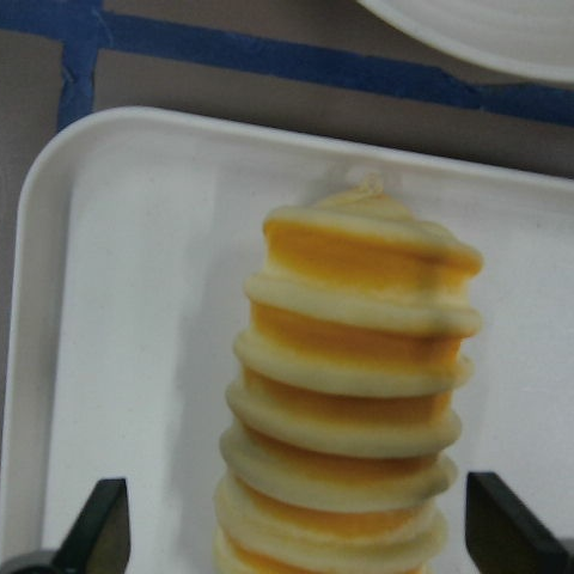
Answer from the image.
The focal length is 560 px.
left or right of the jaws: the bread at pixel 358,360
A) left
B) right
B) right
